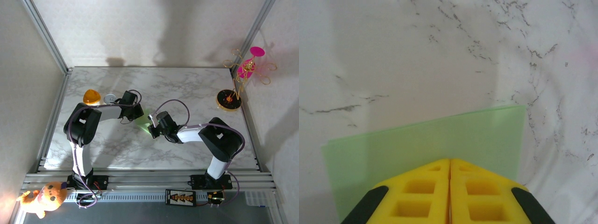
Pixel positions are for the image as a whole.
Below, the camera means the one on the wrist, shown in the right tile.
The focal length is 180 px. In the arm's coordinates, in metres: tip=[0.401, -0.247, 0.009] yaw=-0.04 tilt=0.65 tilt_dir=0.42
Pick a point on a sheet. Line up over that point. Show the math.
Sheet: pixel (439, 135)
Spot straight below the gripper: (449, 168)
Offset right in the image ≈ -0.007 m
Offset up in the image ≈ 0.021 m
Image right, in the arm's axes = (cos(yaw), sin(yaw)) = (cos(-0.04), sin(-0.04)) = (0.999, -0.040)
Image up, in the arm's axes = (-sin(yaw), cos(yaw)) = (0.040, 0.999)
Move = offset right × image right + offset up × image up = -0.007 × (0.999, -0.040) + 0.021 × (0.040, 0.999) = (-0.006, 0.021) m
Target = tip + move = (0.401, -0.247) + (-0.006, 0.021) = (0.395, -0.226) m
Distance to move = √((-0.006)² + 0.021²) = 0.022 m
Lined up before the move (within 0.02 m)? 0.022 ≥ 0.02, so no
